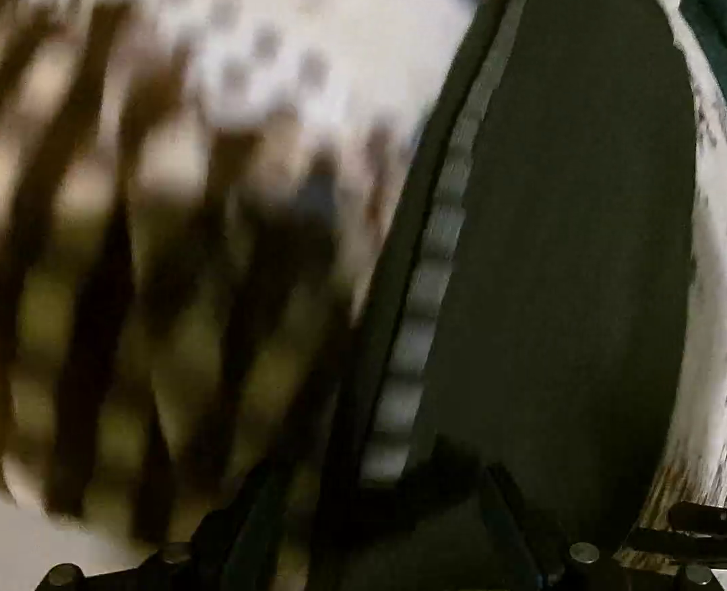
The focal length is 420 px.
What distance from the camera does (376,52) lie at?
5.54 inches

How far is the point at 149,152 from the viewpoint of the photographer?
104 mm

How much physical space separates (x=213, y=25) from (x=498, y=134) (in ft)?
0.390

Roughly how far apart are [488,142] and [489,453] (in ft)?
0.415

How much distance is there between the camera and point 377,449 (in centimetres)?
13.5

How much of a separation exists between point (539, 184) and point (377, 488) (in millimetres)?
143

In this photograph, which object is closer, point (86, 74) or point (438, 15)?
point (86, 74)

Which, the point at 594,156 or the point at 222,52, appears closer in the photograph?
the point at 222,52

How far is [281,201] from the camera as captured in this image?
0.407 ft

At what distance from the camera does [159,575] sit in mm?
61

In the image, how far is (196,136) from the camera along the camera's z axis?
0.111 m

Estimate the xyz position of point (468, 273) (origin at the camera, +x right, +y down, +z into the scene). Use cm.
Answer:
(3.9, -0.9, 15.1)

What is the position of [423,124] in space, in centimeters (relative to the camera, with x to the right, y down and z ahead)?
(2.2, -6.7, 15.1)

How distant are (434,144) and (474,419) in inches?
4.15

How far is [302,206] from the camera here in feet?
0.417

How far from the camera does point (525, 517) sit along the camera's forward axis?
3.41 inches

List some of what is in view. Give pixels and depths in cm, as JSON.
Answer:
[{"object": "dark garment", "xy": [563, 229], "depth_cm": 17.3}]

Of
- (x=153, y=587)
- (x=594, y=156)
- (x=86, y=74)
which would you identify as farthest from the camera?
(x=594, y=156)
